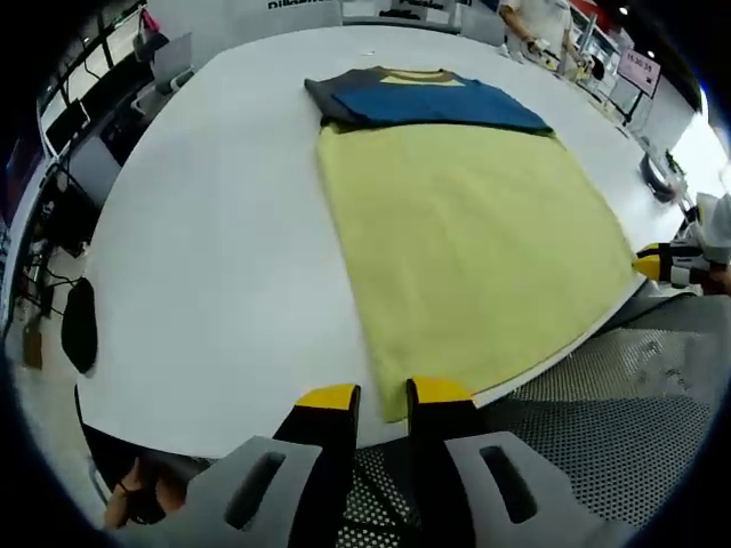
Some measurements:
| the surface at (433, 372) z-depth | 0.125 m |
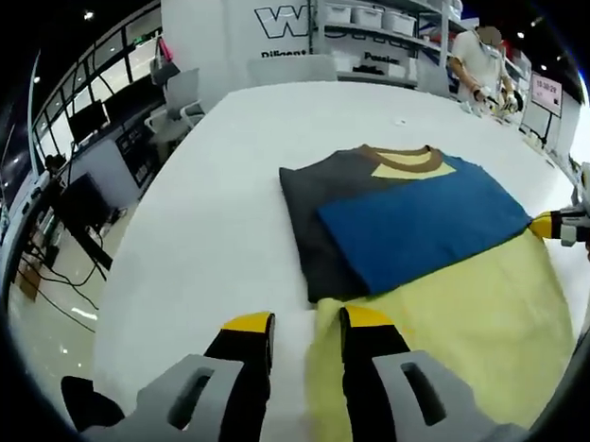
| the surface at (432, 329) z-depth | 0.101 m |
